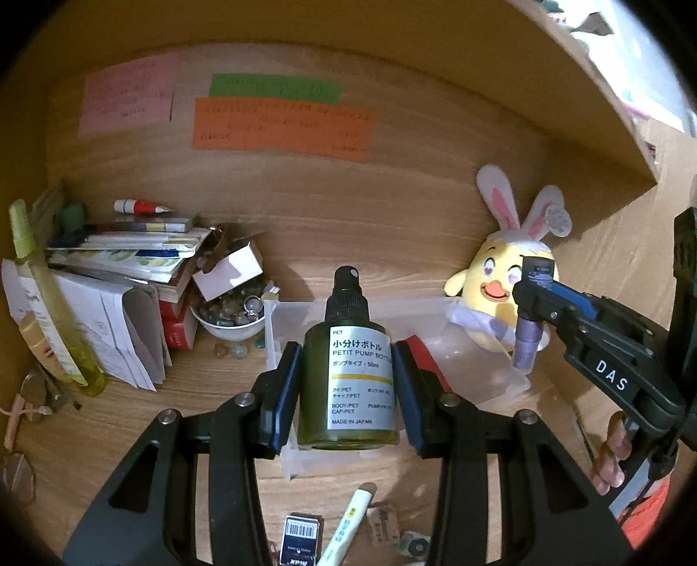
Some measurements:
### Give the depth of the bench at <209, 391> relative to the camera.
239 millimetres

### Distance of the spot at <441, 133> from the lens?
293 millimetres

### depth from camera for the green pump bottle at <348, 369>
94 millimetres

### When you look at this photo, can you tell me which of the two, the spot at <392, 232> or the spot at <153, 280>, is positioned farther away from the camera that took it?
the spot at <392, 232>

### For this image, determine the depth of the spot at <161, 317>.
228 millimetres

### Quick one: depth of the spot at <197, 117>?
219 millimetres

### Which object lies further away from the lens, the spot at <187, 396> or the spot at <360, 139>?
the spot at <360, 139>

